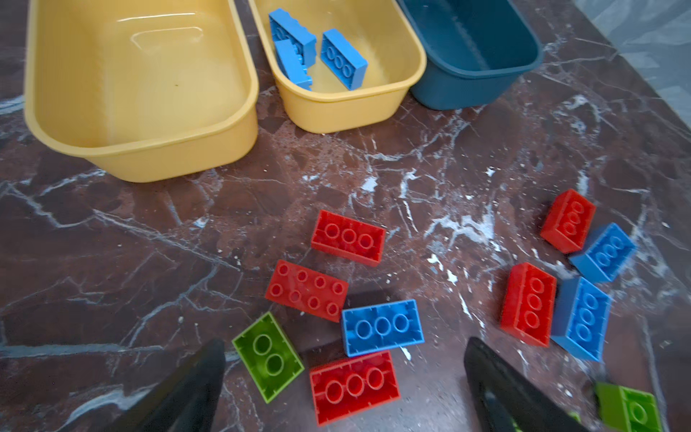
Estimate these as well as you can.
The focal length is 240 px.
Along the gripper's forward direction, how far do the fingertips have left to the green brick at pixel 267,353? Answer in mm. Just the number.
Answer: 60
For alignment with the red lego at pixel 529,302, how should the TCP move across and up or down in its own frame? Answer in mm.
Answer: 175 to the right; 82 down
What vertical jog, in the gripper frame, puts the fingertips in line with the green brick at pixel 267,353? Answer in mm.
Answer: 83 down
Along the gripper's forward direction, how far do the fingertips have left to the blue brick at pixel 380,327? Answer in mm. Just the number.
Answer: 82
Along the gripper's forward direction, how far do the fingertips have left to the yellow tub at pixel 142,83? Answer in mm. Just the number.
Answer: 242
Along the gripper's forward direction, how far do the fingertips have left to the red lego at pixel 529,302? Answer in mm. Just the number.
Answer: 105
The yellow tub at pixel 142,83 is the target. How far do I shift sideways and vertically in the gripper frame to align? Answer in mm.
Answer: 219 to the left; 89 up
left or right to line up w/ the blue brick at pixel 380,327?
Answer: right
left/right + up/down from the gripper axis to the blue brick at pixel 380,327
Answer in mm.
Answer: 32 to the right; 84 down
